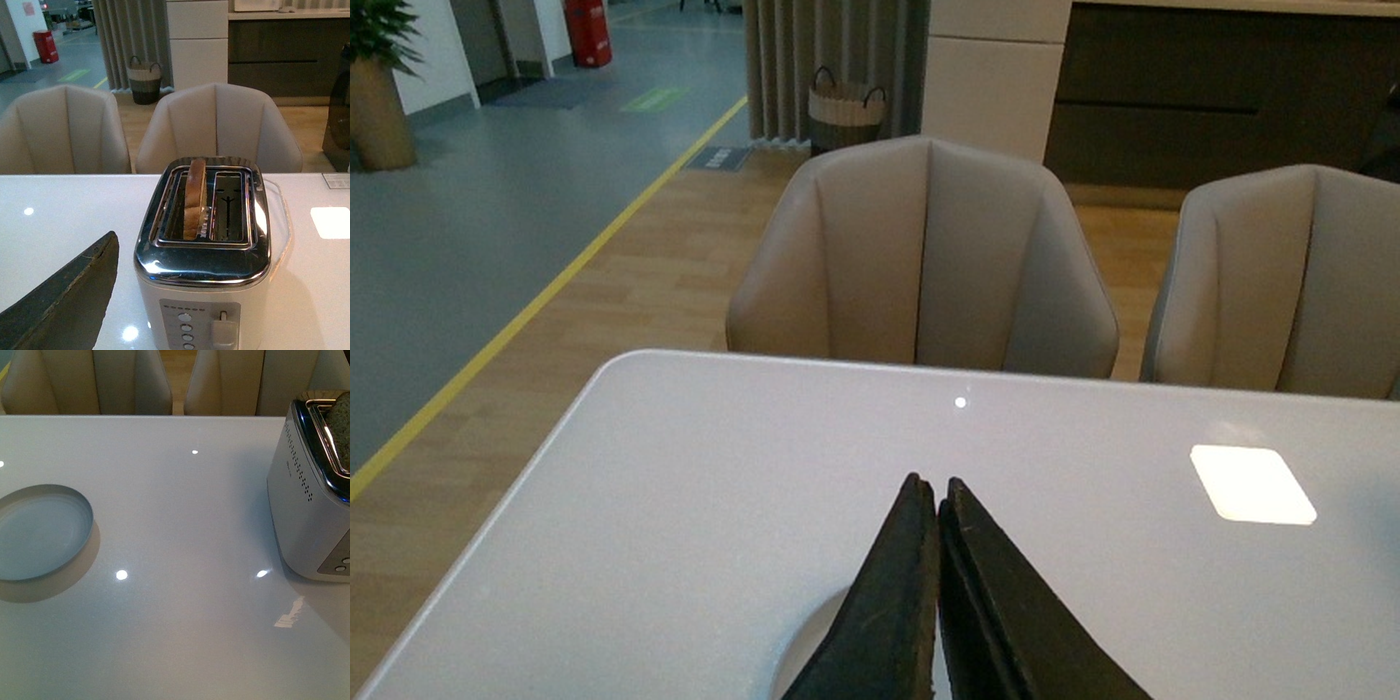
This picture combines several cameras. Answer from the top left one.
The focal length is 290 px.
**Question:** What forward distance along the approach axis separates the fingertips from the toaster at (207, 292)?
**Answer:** approximately 11.3 cm

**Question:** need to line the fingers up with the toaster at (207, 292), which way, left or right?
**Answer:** left

